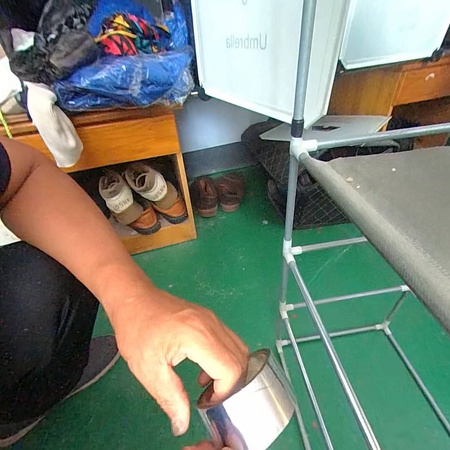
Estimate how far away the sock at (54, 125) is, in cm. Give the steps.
Edge pixels: (26, 82), (74, 165)
Actual size across the line of sight ~ 19.6 cm
Apparent size = sqrt((74 - 26)**2 + (165 - 82)**2) = 96 px
Focal length ~ 250 px
Depth = focal length * actual size / apparent size = 250 * 19.6 / 96 = 51.0 cm
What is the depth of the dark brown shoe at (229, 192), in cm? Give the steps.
Edge pixels: (230, 172), (230, 212)
Actual size across the line of sight ~ 17.4 cm
Apparent size = 212 - 172 = 40 px
Depth = focal length * actual size / apparent size = 250 * 17.4 / 40 = 108.8 cm
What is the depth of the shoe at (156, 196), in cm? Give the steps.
Edge pixels: (129, 165), (187, 218)
Actual size across the line of sight ~ 25.4 cm
Apparent size = sqrt((187 - 129)**2 + (218 - 165)**2) = 79 px
Depth = focal length * actual size / apparent size = 250 * 25.4 / 79 = 80.4 cm
